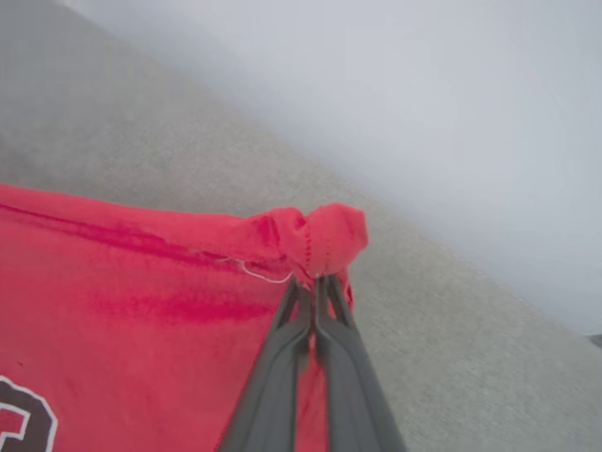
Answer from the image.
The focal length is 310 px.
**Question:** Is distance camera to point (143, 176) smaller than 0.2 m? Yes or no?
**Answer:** No

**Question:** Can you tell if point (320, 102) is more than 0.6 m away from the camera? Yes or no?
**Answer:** No

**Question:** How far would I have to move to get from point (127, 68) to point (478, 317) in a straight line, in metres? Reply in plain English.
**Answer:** Going straight from point (127, 68) to point (478, 317) covers 0.422 m.

